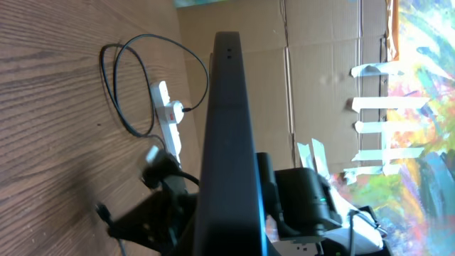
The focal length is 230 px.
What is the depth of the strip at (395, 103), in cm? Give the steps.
Real span ~ 33.4 cm
Opposite edges: (352, 105), (426, 102)
Span in the image = sqrt((426 - 352)**2 + (105 - 102)**2) = 74 px
Distance from the camera = focal length * real span / span in the image = 230 * 33.4 / 74 = 103.8 cm
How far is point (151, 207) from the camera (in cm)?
28.6
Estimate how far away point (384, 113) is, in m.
1.040
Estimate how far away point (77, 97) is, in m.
0.304
